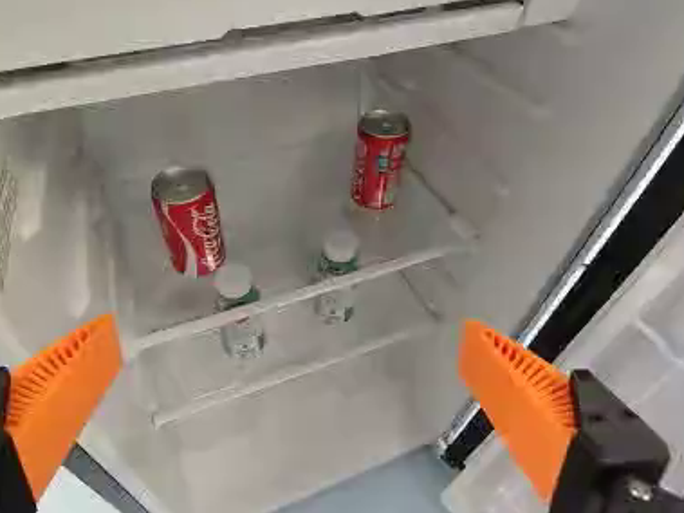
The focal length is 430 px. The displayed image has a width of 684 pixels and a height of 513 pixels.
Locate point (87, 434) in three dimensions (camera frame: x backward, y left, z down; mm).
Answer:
(-292, 179, 126)

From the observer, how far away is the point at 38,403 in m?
0.117

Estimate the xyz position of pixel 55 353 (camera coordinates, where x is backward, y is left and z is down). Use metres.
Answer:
(-0.141, 0.099, 0.034)

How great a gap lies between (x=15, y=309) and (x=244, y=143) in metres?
0.416

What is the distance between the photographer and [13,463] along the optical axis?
10.5cm

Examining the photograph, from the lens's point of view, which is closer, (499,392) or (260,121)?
(499,392)

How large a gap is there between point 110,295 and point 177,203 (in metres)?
0.128

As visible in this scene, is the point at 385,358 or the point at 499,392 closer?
the point at 499,392

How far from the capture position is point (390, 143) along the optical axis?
45.2 centimetres

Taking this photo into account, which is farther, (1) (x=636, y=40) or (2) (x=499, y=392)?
(1) (x=636, y=40)

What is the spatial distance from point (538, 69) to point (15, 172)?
1.290ft

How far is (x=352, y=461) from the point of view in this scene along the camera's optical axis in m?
0.709

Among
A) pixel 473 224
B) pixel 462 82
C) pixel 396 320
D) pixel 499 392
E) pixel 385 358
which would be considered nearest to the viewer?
pixel 499 392

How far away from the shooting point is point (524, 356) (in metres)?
0.161

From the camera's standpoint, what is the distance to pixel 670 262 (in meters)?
0.274

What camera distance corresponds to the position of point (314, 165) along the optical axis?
652 millimetres

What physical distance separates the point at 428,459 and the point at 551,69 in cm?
62.1

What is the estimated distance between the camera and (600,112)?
1.085 feet

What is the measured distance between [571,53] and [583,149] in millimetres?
73

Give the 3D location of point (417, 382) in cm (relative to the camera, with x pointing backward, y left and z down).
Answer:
(-75.3, -12.3, 21.0)

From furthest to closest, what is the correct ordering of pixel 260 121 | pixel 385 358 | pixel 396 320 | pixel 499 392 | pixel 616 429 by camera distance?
pixel 385 358, pixel 396 320, pixel 260 121, pixel 499 392, pixel 616 429

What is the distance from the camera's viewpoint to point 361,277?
456 mm

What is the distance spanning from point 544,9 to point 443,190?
0.244m
